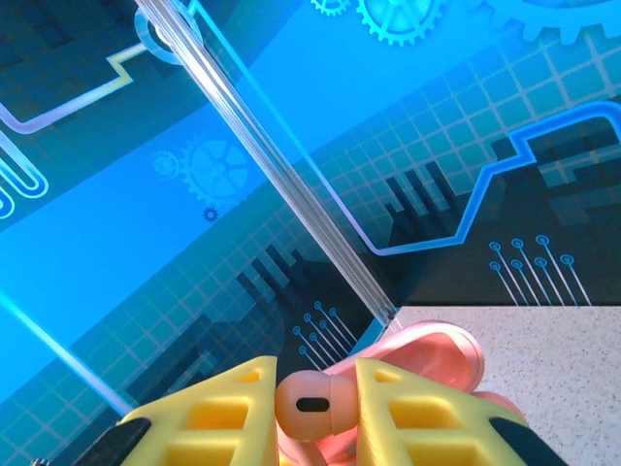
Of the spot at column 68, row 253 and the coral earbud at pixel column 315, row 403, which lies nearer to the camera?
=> The coral earbud at pixel column 315, row 403
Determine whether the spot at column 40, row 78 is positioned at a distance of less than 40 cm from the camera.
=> No
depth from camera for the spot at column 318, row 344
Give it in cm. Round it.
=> Approx. 83 cm
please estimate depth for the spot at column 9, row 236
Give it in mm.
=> Approx. 558 mm
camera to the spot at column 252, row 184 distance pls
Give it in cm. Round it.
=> Approx. 79 cm
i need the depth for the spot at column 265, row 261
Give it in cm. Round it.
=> Approx. 78 cm
